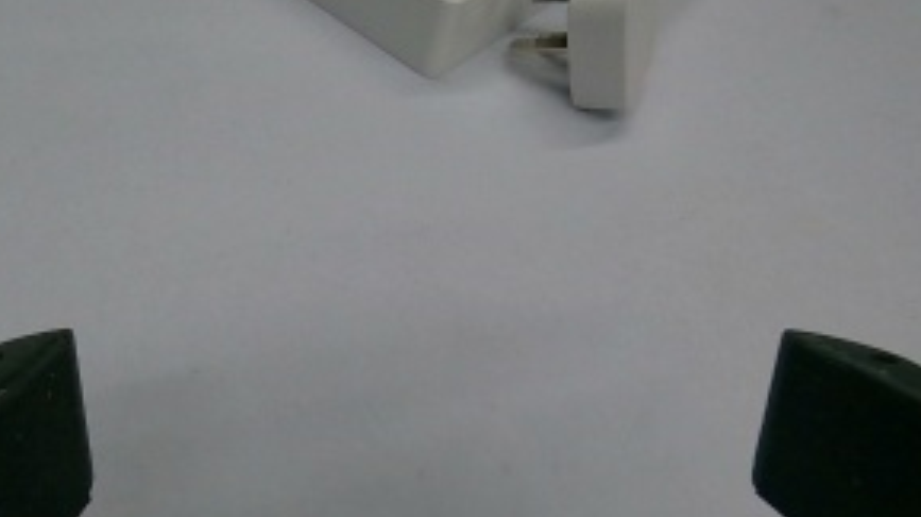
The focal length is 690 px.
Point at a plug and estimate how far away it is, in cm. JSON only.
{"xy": [607, 39], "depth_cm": 18.3}
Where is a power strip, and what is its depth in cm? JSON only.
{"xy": [435, 11], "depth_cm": 18.6}
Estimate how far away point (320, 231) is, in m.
0.161
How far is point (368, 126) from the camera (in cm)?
18.4
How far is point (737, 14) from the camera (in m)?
0.255
